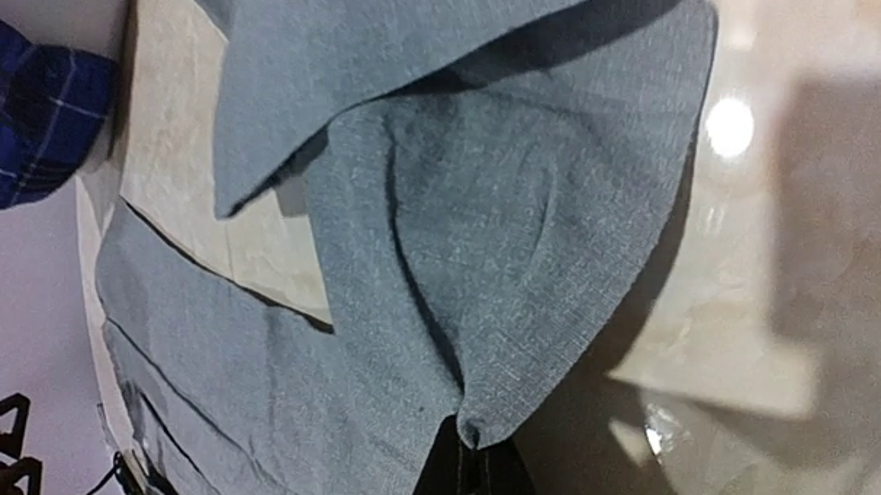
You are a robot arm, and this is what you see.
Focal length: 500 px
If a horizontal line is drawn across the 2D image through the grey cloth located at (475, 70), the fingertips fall below it.
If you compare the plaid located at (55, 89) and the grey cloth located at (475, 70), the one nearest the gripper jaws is the grey cloth.
